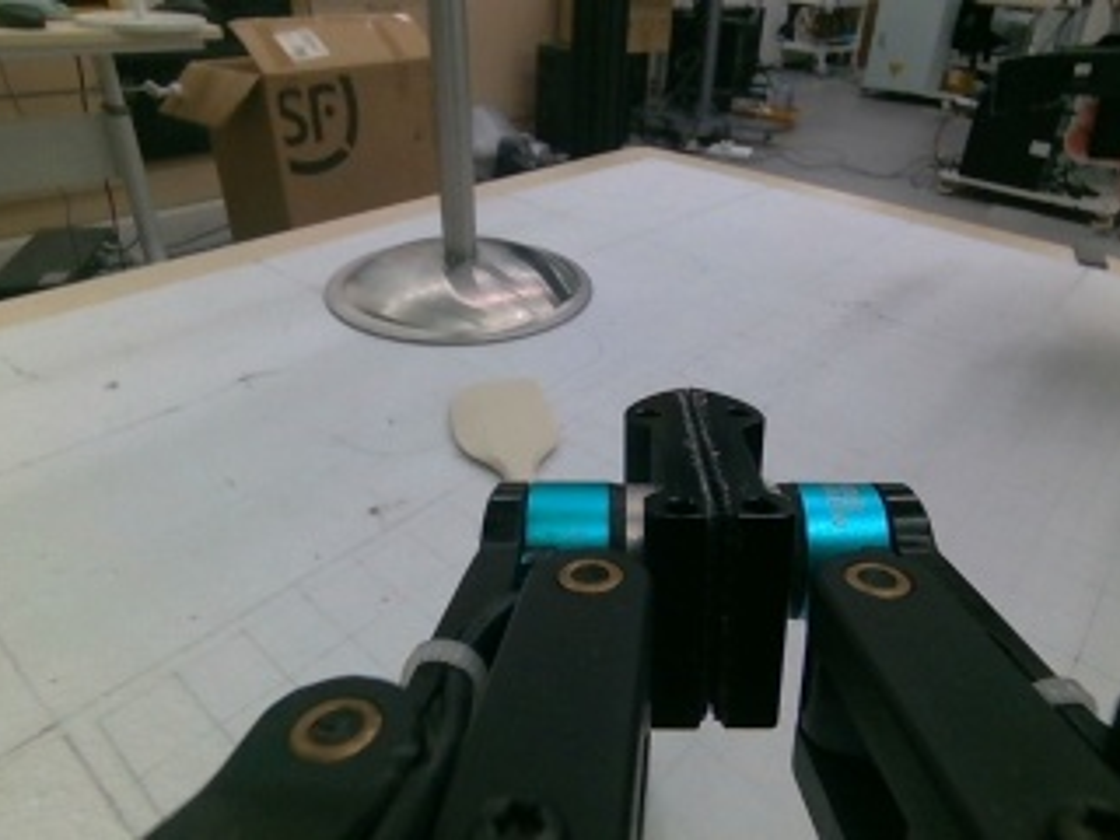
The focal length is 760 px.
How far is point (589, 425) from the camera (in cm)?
32.5
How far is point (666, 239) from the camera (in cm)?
53.3
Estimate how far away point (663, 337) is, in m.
0.399
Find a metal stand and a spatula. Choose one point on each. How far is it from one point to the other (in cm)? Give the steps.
Metal stand: at (456, 288), depth ≈ 42.3 cm
Spatula: at (502, 418), depth ≈ 32.4 cm
Difference in the image plane ≈ 8.2 cm
Depth difference = 42.3 − 32.4 = 9.9 cm
Distance = √(difference in the image plane² + depth difference²) = √(8.2² + 9.9²) = 12.9 cm
